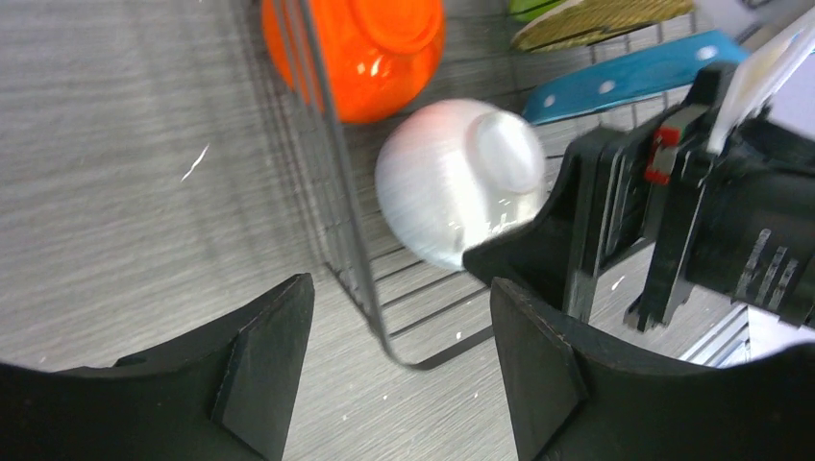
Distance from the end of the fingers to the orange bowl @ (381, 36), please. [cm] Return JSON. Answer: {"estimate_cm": 13.6}
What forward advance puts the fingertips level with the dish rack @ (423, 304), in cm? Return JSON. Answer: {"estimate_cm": 8.8}
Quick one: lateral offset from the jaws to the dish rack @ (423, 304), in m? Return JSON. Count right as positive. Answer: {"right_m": 0.016}
